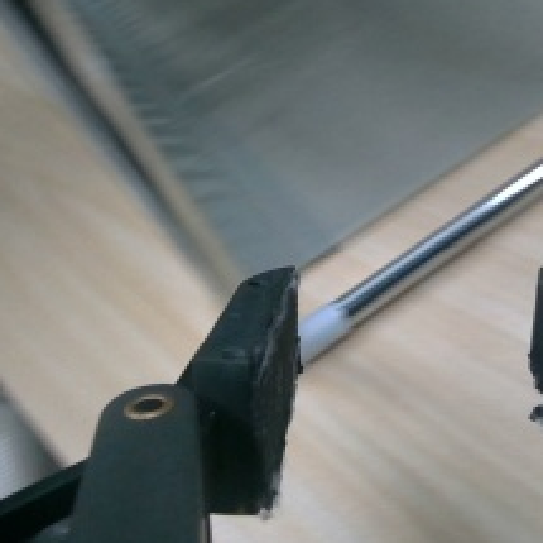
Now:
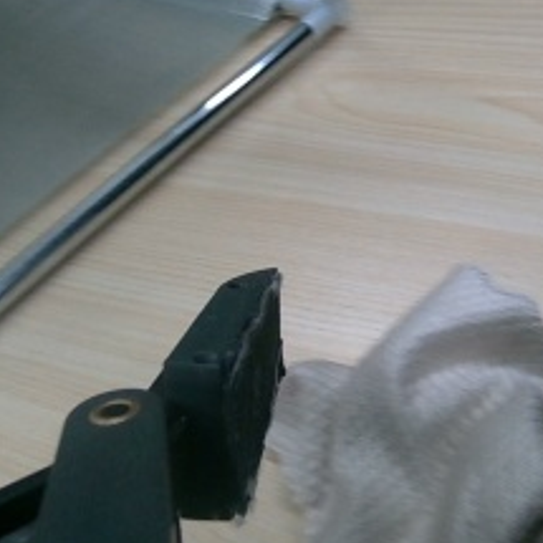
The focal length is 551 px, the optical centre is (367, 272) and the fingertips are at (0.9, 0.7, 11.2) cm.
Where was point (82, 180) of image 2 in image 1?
[509, 140]
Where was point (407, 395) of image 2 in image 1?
out of view
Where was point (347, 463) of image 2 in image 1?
out of view
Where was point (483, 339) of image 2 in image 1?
out of view
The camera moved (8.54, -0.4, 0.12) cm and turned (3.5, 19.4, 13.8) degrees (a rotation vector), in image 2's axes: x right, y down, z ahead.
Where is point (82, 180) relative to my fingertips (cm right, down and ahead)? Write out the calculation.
Match in image 1: (509, 140)
Lens distortion: small
With the camera's turn undone = (509, 140) rotated by (-3.5, -19.4, -13.8) degrees = (290, 170)
Shift in x = 290 - 82 = 208 px
Pixels from centre = 290 - 367 = -77 px
Depth = (focal length * move right - pixels from centre * move ahead) / shift = (551 * 8.54 - (-77) * 0.12) / 208 = (4705.54 - (-9.24)) / 208 = 4714.78 / 208 = 22.7 cm
Right of the camera: about -11.9 cm
Down from the camera: about -3.8 cm
Offset = (right, down, depth) - fingertips = (-11.9, -3.8, 22.7) - (0.9, 0.7, 11.2) = (-12.8, -4.5, 11.5) cm
Would closing now pinch that exact spot? no
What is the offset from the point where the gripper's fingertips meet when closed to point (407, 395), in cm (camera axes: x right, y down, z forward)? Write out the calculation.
Match in image 1: out of view, so can't triangulate
Depth by eye: about 12.5 cm
Right of the camera = (x - centre x) * depth / focal length = (407 - 367) * 12.5 / 551 = 0.9 cm
Down from the camera = (y - centre y) * depth / focal length = (395 - 272) * 12.5 / 551 = 2.8 cm
Offset = (right, down, depth) - fingertips = (0.9, 2.8, 12.5) - (0.9, 0.7, 11.2) = (0.0, 2.1, 1.3) cm
Would closing now pinch that exact spot? no
